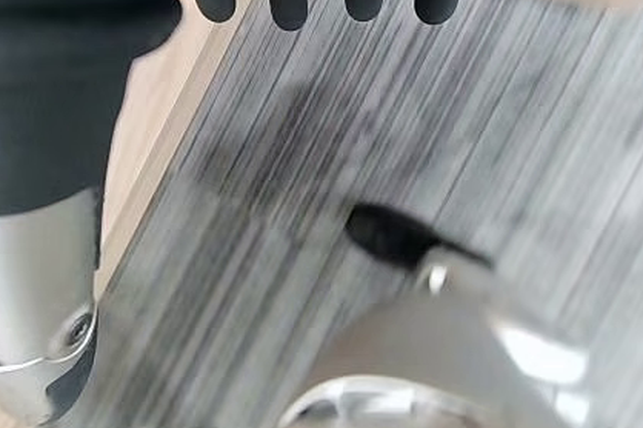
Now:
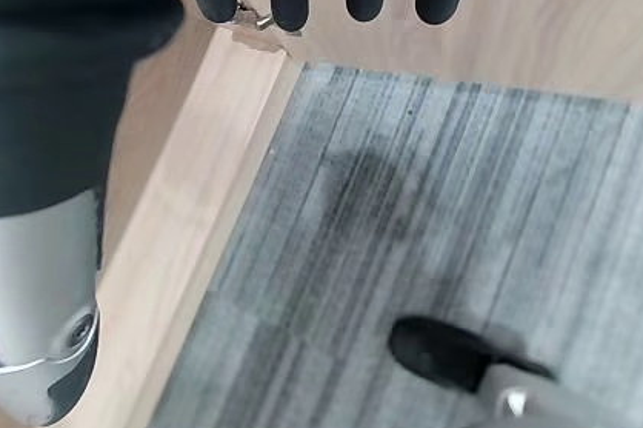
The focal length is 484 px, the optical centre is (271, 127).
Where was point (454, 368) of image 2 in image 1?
[405, 251]
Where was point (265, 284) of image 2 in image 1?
[228, 167]
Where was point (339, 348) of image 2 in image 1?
[298, 230]
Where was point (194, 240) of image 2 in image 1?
[160, 118]
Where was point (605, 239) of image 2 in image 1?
[557, 142]
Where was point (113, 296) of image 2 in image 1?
hidden
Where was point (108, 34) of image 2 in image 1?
on the gripper
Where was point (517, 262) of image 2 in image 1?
[474, 159]
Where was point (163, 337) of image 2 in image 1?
[123, 211]
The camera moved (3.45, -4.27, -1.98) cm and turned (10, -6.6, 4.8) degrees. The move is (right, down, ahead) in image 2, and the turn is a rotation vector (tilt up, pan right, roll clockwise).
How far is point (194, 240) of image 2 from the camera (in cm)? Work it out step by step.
Match in image 1: (160, 118)
Lens distortion: small
Without the rotation = (160, 118) rotated by (-10, 6.6, -4.8) degrees = (220, 209)
Shift in y = 209 − 240 = -31 px
Pixels from centre = 209 − 127 = 82 px
Depth = (focal length × move down − pixels from centre × move ahead) ÷ shift = (484 × (-4.27) − 82 × (-1.98)) ÷ (-31) = (-2066.68 − (-162.36)) ÷ (-31) = -1904.32 ÷ (-31) = 61.4 cm
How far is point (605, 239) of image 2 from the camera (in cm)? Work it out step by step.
Match in image 1: (557, 142)
Lens distortion: small
Without the rotation = (557, 142) rotated by (-10, 6.6, -4.8) degrees = (648, 203)
Shift in x = 648 − 605 = 43 px
Pixels from centre = 648 − 271 = 377 px
Depth = (focal length × move right − pixels from centre × move ahead) ÷ shift = (484 × 3.45 − 377 × (-1.98)) ÷ 43 = (1669.8 − (-746.46)) ÷ 43 = 2416.26 ÷ 43 = 56.2 cm
